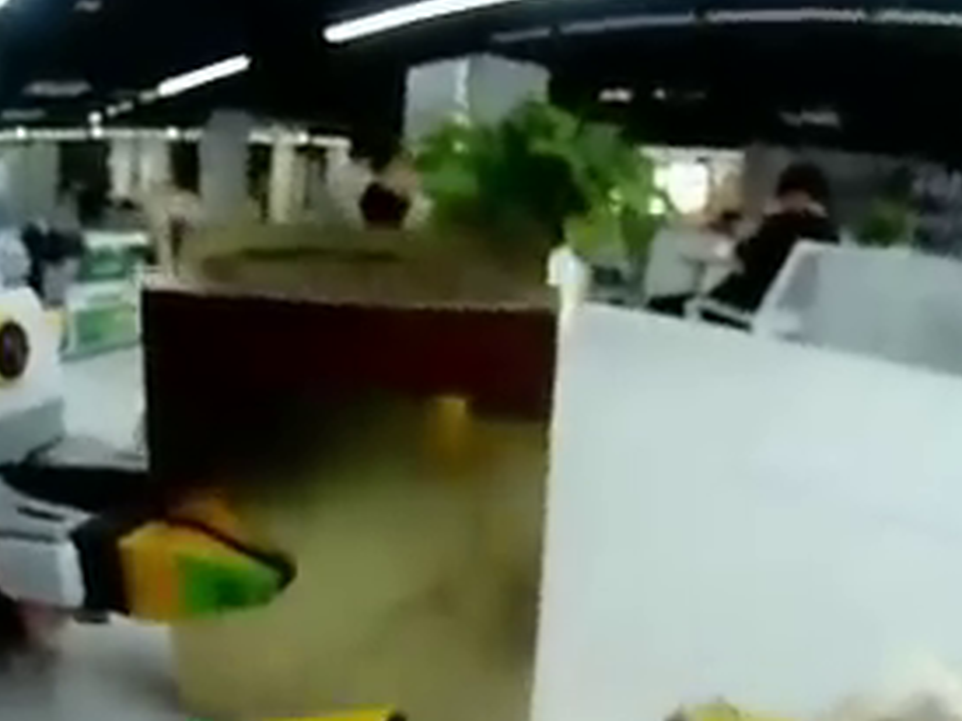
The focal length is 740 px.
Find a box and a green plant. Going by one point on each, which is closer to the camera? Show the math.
Box: at (344, 379), depth ≈ 19.7 cm
Green plant: at (529, 180), depth ≈ 90.6 cm
Comparison: 19.7 < 90.6
Answer: box
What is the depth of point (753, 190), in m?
5.00
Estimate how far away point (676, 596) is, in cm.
35.2
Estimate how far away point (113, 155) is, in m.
4.87
